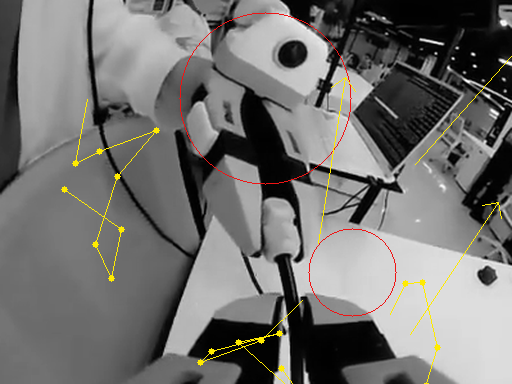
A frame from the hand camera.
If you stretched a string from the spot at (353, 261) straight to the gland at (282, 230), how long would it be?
45.3 cm or so.
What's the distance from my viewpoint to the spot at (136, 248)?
31.7 cm, roughly.
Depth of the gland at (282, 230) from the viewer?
It's roughly 12.9 cm from the lens.
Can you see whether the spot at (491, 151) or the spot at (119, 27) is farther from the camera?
The spot at (491, 151), it's more distant.
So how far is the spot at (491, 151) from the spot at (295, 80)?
Straight line: 433.2 cm.
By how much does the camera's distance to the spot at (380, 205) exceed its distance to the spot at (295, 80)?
My estimate is 199.9 cm.
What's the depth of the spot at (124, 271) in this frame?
I'd estimate 29.5 cm.
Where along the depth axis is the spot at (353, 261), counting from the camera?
Close to 52.2 cm.
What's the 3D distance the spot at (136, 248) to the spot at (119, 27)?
Straight line: 26.3 cm.
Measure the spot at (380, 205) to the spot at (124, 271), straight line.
About 226.9 cm, straight-line.
